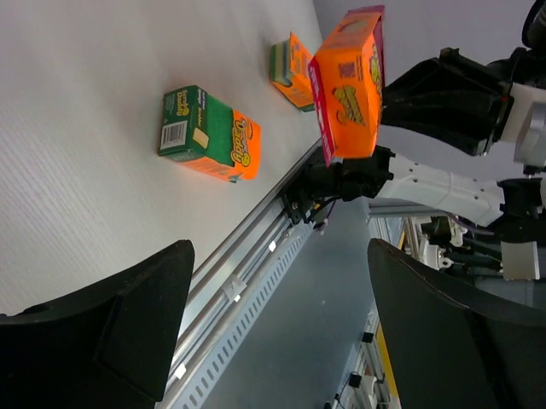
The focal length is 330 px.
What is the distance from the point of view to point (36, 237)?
0.249m

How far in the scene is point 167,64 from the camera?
0.362 meters

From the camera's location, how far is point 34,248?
0.247 meters

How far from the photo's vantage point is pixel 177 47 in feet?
1.232

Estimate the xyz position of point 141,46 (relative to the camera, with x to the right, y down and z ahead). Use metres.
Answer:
(-0.138, -0.161, 0.334)

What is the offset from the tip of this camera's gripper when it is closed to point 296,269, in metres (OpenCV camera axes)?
(0.033, 0.094, 0.437)

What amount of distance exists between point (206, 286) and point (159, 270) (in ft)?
0.996

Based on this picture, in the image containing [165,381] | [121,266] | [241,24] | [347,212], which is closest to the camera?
[165,381]

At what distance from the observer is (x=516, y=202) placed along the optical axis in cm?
52.6

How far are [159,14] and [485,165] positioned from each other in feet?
2.472

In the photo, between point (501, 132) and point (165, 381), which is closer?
point (165, 381)

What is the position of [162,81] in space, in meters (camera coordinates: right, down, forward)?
(-0.123, -0.133, 0.356)

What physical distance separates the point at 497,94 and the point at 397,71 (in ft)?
1.612

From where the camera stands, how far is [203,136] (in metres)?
0.338

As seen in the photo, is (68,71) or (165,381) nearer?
(165,381)

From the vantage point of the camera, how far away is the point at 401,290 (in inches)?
4.19

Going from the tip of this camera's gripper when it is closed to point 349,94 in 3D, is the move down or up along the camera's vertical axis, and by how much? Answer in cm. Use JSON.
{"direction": "up", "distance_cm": 11.3}

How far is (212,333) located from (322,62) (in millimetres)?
324

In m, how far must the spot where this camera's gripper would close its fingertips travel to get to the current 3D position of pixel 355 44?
0.198

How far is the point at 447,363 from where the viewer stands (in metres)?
0.078

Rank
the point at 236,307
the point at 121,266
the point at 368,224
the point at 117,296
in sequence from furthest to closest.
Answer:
the point at 368,224 > the point at 236,307 > the point at 121,266 > the point at 117,296

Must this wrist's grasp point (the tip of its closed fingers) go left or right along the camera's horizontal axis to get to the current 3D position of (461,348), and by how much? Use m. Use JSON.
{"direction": "right", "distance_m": 0.039}

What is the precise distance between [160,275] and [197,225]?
287 millimetres

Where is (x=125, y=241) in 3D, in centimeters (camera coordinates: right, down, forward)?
(-14.2, 3.4, 31.2)

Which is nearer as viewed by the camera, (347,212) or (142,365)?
(142,365)

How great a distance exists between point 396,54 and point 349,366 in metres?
0.716

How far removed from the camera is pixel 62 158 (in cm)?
26.7
